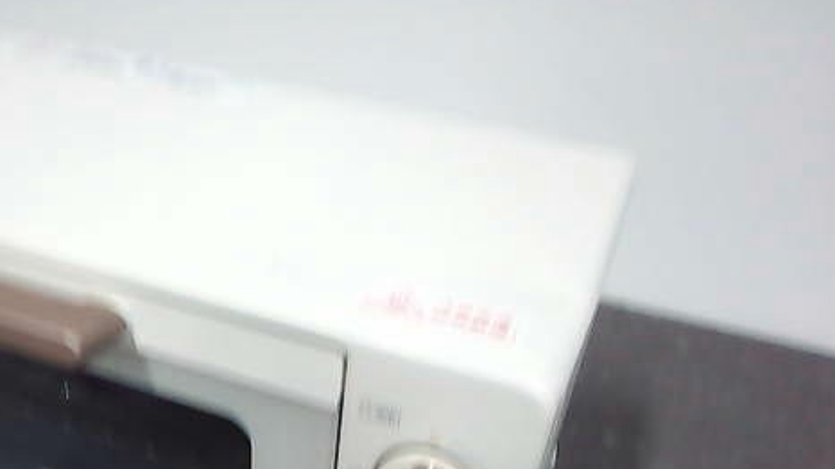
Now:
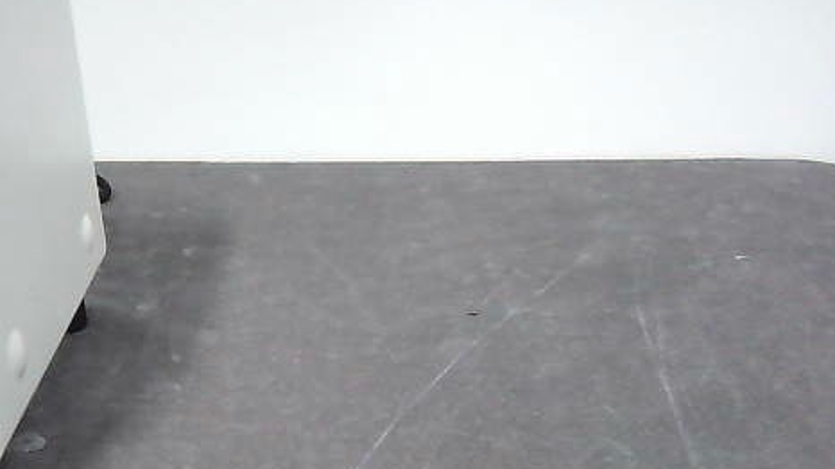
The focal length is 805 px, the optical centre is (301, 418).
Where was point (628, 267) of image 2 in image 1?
out of view
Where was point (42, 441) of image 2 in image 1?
out of view
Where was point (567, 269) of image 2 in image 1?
out of view
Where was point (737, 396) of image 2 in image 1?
out of view
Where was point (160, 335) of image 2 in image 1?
out of view
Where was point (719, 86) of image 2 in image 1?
out of view
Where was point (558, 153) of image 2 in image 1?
out of view
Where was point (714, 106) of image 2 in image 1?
out of view
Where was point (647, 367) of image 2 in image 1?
out of view
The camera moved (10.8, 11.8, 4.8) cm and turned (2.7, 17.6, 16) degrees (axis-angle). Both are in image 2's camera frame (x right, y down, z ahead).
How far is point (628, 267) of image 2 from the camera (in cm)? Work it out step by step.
In image 1: out of view, so can't triangulate
Depth by eye ≈ 50.5 cm
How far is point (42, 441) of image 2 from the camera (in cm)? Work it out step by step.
In image 1: out of view, so can't triangulate
Depth by eye ≈ 35.3 cm
